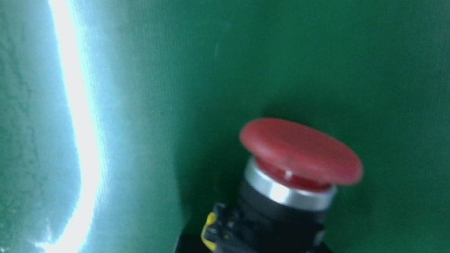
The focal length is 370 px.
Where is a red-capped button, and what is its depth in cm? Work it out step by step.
Pixel: (302, 158)
Edge pixels: (239, 135), (360, 180)
Span in the image = sqrt((360 - 239)^2 + (180 - 135)^2) = 129 px
Real span ≈ 4.3 cm
Depth = focal length * real span / span in the image = 370 * 4.3 / 129 = 12.3 cm
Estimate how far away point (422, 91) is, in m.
0.132
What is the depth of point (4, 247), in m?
0.156
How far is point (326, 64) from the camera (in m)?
0.131
